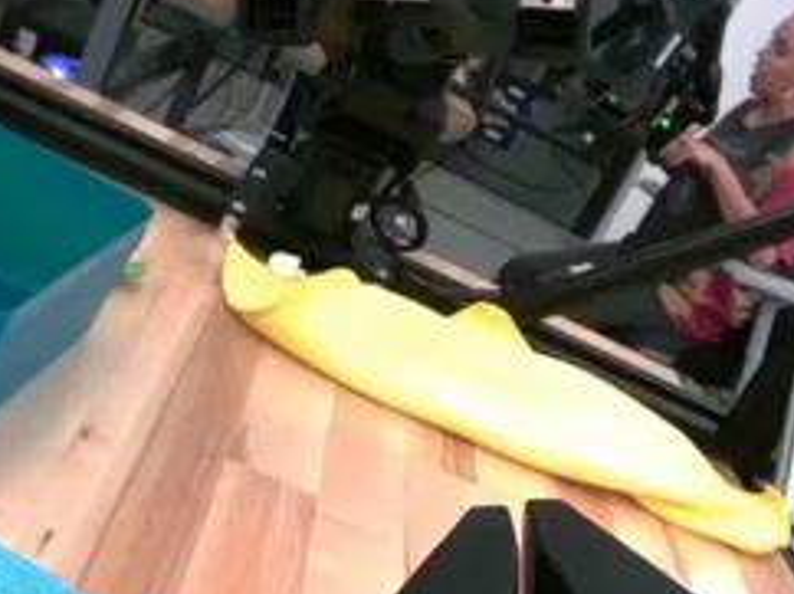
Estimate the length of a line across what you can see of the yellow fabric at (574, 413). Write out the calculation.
Actual size: about 40.0 cm
Edge pixels: (224, 262), (781, 503)
Size in the image = sqrt((781 - 224)^2 + (503 - 262)^2) = 607 px
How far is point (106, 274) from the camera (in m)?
0.457
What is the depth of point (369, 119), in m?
0.695
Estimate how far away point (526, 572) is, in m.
0.092
